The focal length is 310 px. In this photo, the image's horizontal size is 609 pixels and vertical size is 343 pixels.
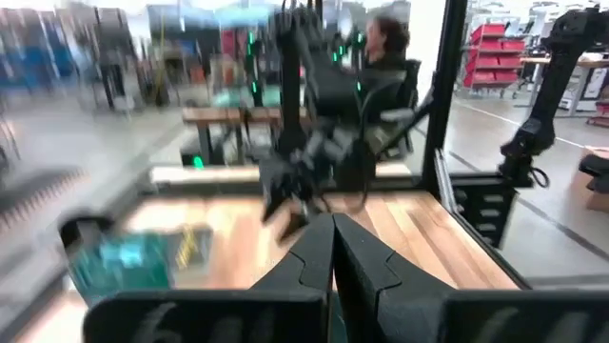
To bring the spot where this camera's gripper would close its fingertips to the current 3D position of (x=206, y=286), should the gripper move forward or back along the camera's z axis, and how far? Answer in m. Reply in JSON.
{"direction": "forward", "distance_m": 0.375}

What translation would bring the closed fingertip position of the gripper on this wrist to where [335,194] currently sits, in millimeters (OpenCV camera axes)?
(61, 31, 654)

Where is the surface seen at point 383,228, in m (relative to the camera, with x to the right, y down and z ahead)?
(0.158, 0.110, 0.631)

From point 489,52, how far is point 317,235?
6166 millimetres

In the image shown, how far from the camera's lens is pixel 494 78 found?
5.22 meters

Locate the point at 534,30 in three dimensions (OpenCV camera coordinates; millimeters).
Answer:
(3651, -2301, 4890)

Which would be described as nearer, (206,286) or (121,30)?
(206,286)

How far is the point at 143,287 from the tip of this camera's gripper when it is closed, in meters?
0.27

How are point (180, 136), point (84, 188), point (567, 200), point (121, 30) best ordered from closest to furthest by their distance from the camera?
1. point (567, 200)
2. point (84, 188)
3. point (180, 136)
4. point (121, 30)

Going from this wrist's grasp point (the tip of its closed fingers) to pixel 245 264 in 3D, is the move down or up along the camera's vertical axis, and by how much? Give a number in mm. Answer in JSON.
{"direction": "down", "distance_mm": 136}

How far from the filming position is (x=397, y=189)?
0.78 m

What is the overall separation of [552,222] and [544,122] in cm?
193.2

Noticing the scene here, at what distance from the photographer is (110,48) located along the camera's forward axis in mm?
4638

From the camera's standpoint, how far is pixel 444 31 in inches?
25.22

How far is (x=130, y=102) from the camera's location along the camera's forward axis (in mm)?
4967

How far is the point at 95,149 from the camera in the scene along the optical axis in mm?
3616

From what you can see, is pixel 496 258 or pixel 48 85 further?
pixel 48 85

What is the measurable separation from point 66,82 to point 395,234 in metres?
5.97

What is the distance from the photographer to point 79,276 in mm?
287

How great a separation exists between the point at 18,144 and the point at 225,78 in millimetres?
3466

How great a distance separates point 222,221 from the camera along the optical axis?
2.162ft

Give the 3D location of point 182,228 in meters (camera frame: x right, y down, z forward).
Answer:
(-0.256, 0.110, 0.633)

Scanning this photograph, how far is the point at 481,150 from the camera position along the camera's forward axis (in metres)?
3.28

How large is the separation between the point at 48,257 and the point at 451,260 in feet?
7.44

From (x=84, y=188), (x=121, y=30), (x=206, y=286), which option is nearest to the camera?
(x=206, y=286)

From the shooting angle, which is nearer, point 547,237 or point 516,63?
point 547,237

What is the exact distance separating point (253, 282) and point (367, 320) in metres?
0.46
